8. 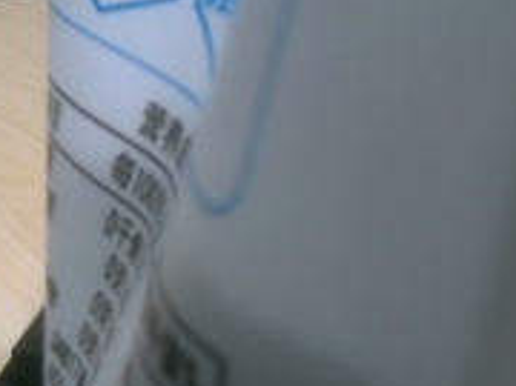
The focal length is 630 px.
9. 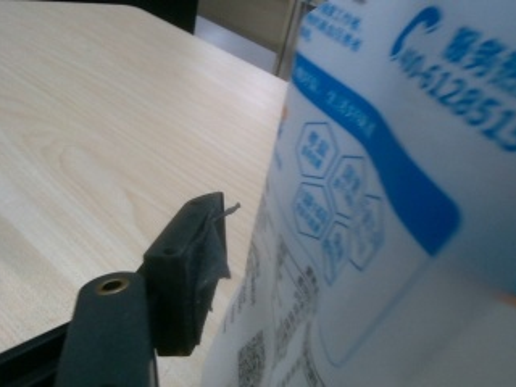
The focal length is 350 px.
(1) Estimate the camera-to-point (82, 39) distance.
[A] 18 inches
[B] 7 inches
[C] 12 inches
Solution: [A]
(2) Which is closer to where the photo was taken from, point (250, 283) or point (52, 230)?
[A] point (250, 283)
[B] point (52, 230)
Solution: [A]
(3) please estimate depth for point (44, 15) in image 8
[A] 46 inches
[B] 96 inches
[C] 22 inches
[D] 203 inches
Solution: [C]
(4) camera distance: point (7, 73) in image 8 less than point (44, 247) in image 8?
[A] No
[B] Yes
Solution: [A]
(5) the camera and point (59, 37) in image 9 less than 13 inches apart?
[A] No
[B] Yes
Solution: [A]
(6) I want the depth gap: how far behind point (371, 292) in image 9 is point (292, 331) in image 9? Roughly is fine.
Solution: 1 inch.
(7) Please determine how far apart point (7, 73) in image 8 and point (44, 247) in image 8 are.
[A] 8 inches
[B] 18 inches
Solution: [A]
